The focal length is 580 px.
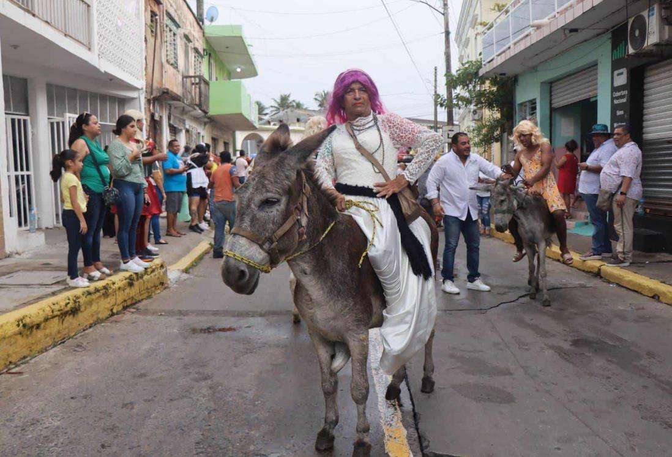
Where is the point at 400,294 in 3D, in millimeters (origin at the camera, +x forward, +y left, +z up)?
(3316, -371, -380)

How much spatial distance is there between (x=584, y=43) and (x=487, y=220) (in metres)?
4.67

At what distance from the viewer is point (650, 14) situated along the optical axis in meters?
9.73

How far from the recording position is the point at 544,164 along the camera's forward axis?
7.23m

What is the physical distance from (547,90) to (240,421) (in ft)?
49.2

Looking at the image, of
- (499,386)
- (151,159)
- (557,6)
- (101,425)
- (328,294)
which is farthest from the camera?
(557,6)

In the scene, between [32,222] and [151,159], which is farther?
[32,222]

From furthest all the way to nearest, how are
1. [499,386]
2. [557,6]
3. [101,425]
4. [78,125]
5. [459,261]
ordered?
[557,6], [459,261], [78,125], [499,386], [101,425]

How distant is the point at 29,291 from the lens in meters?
6.16

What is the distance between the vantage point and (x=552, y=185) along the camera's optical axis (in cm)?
736

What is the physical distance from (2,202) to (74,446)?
21.3 ft

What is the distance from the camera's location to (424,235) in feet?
12.3

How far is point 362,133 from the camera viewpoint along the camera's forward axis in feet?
11.7

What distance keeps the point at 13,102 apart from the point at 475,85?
14.1m

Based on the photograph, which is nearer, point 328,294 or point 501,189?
point 328,294

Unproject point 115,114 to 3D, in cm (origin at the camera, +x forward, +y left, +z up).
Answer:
(1634, 623, 322)

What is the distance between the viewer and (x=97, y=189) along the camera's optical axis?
6648 millimetres

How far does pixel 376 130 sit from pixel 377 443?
1.89 m

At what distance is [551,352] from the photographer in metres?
5.14

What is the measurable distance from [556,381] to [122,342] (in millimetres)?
3855

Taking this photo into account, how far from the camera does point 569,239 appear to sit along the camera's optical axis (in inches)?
460

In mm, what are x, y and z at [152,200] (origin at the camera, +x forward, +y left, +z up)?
(9867, 3133, 471)

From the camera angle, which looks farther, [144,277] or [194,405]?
[144,277]
